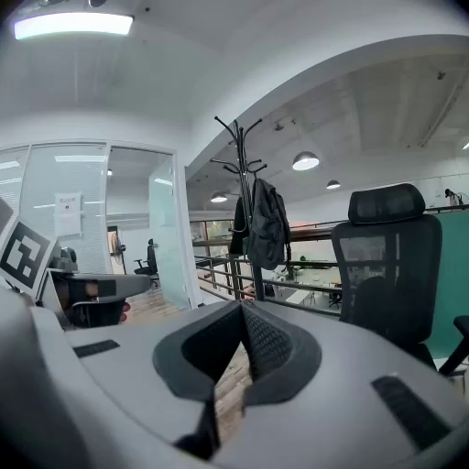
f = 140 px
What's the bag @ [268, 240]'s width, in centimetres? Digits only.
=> 15.9
